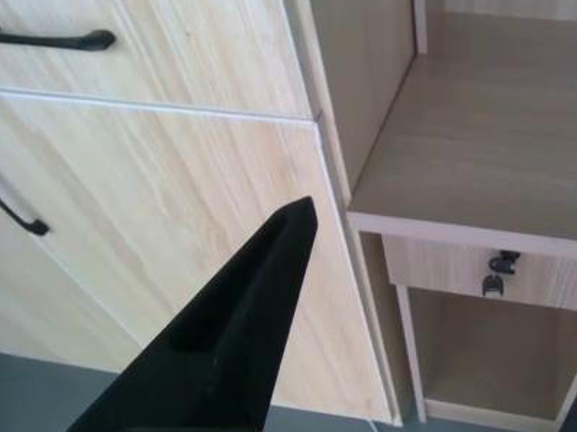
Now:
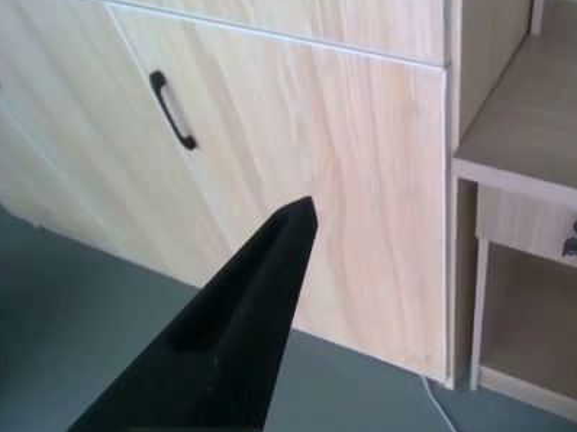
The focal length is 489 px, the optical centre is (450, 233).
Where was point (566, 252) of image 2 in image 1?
[486, 290]
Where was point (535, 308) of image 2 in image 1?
[473, 326]
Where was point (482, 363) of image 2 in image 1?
[426, 396]
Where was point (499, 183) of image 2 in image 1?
[402, 231]
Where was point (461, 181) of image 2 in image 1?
[363, 234]
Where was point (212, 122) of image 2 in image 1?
[60, 203]
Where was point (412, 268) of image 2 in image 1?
[330, 323]
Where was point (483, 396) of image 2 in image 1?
[435, 426]
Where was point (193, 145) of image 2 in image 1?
[44, 229]
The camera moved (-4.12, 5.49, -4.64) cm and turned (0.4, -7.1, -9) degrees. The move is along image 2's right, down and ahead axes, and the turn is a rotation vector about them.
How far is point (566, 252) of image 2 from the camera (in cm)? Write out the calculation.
Match in image 1: (486, 290)
Lens distortion: small
Corrected for the turn = (486, 290) rotated by (-0.4, 7.1, 9) degrees = (538, 304)
Disparity in y = 304 − 252 = 52 px
Pixels from centre = 304 − 233 = 71 px
Depth = (focal length × move down − pixels from centre × move ahead) ÷ disparity = (489 × 5.49 − 71 × (-4.64)) ÷ 52 = (2684.61 − (-329.44)) ÷ 52 = 3014.05 ÷ 52 = 58.0 cm
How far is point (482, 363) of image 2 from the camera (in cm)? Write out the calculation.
Match in image 1: (426, 396)
Lens distortion: small
Corrected for the turn = (426, 396) rotated by (-0.4, 7.1, 9) degrees = (461, 399)
Disparity in y = 399 − 363 = 36 px
Pixels from centre = 399 − 233 = 166 px
Depth = (focal length × move down − pixels from centre × move ahead) ÷ disparity = (489 × 5.49 − 166 × (-4.64)) ÷ 36 = (2684.61 − (-770.24)) ÷ 36 = 3454.85 ÷ 36 = 96.0 cm
